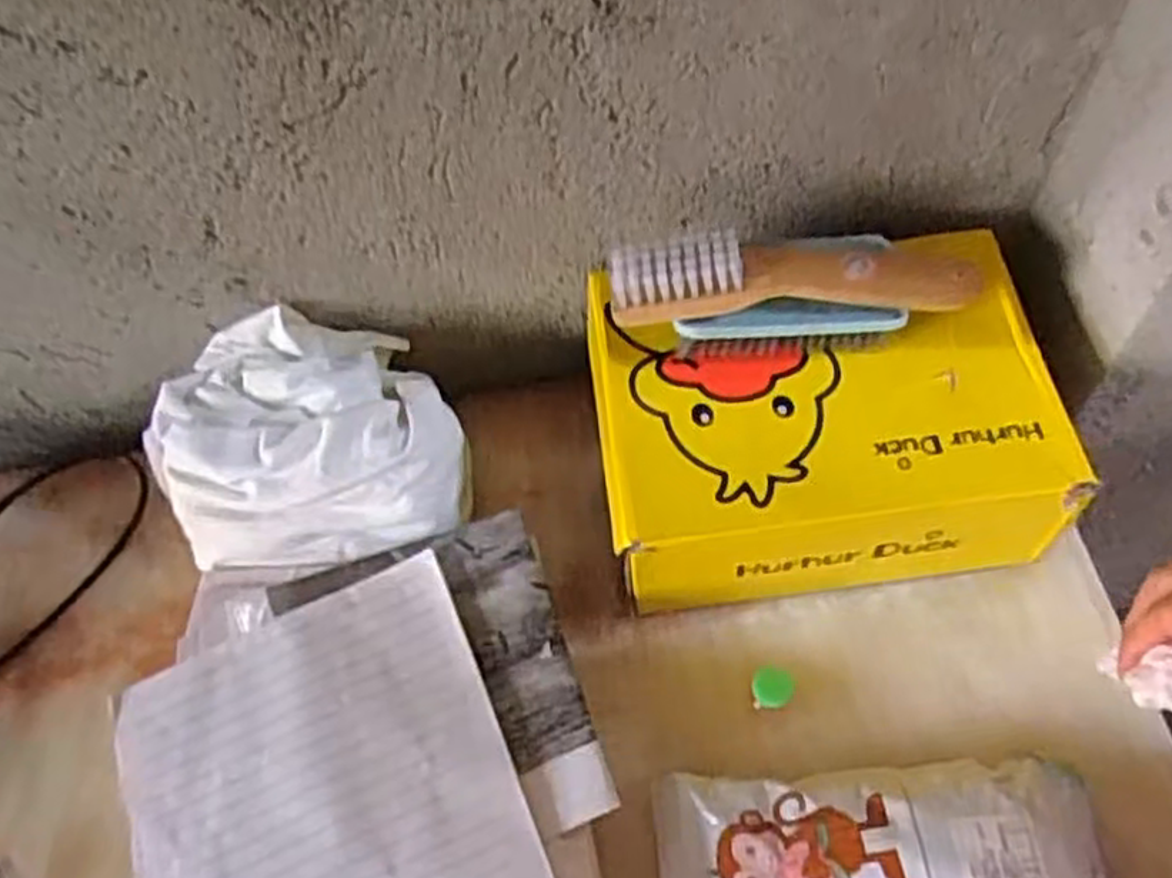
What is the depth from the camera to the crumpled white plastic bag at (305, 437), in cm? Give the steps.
Edge pixels: (142, 437), (466, 439)
True span across the view ≈ 19.3 cm
Span in the image = sqrt((466 - 142)^2 + (439 - 437)^2) = 324 px
Focal length ≈ 1020 px
Depth = focal length * true span / span in the image = 1020 * 19.3 / 324 = 60.8 cm
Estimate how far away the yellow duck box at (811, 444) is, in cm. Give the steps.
Edge pixels: (603, 482), (1073, 421)
True span across the view ≈ 27.7 cm
Span in the image = sqrt((1073 - 603)^2 + (482 - 421)^2) = 474 px
Depth = focal length * true span / span in the image = 1020 * 27.7 / 474 = 59.6 cm
